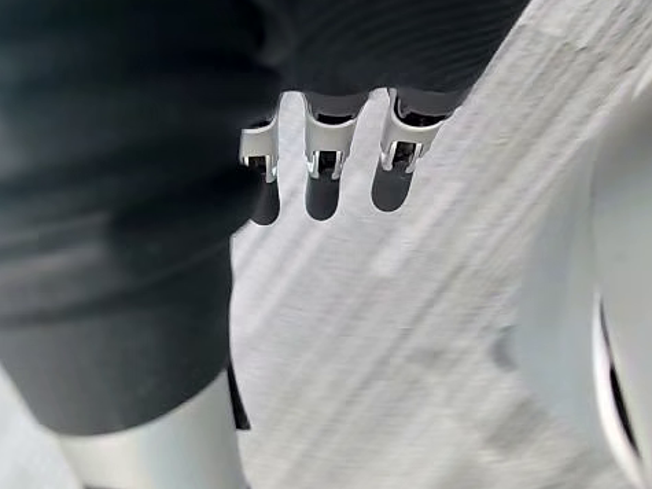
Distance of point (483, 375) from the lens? 52.0 centimetres
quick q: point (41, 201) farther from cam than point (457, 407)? no
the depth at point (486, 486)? 51.3 centimetres
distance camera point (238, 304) 66.2 centimetres
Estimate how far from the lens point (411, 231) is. 56.4 centimetres
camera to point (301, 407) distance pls 60.7 centimetres
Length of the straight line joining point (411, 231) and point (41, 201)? 54.0 centimetres
